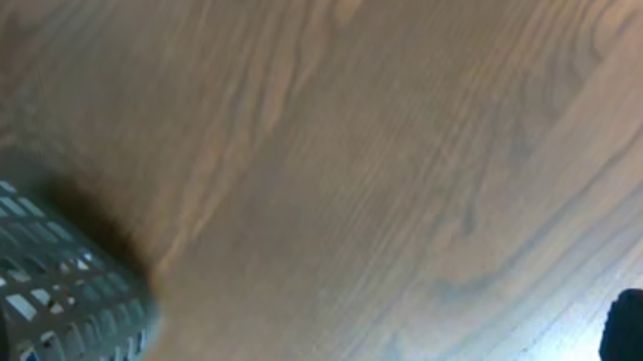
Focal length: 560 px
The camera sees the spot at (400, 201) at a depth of 46 cm.
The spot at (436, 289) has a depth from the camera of 45 cm.
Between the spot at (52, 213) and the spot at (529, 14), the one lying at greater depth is the spot at (52, 213).
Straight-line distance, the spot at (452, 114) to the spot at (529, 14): 10 cm.
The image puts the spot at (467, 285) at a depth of 45 cm.
